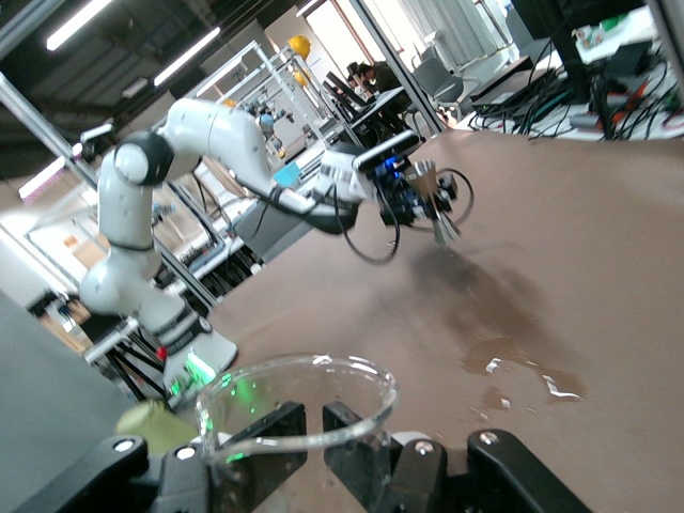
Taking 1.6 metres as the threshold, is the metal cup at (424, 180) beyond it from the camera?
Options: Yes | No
No
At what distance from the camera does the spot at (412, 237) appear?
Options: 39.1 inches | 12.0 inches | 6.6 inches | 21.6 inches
39.1 inches
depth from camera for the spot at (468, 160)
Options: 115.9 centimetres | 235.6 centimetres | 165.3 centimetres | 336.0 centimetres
115.9 centimetres
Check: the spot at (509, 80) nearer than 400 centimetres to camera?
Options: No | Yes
Yes
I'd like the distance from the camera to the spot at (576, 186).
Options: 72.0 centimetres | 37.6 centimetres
72.0 centimetres
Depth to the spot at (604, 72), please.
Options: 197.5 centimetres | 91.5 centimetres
91.5 centimetres
